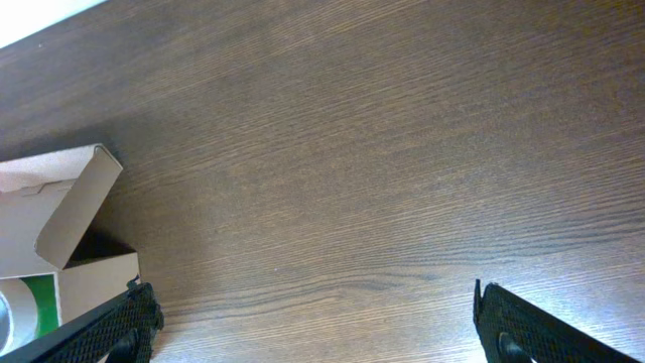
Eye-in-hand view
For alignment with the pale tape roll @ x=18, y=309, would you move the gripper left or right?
left
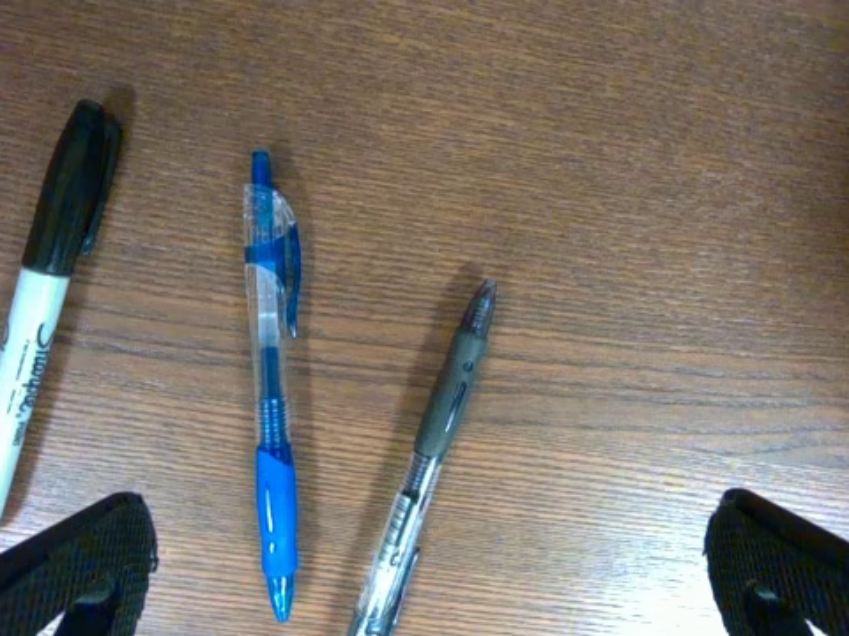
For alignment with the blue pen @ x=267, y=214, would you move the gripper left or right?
left
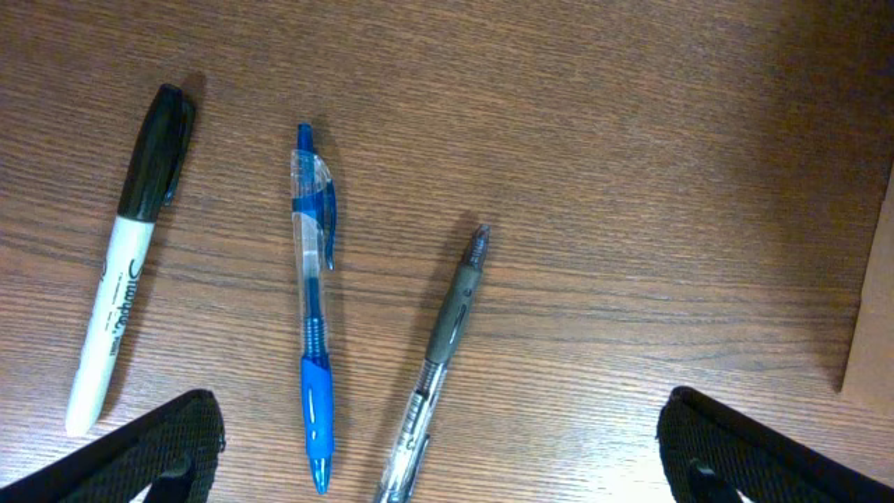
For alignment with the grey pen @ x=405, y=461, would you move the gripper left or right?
left
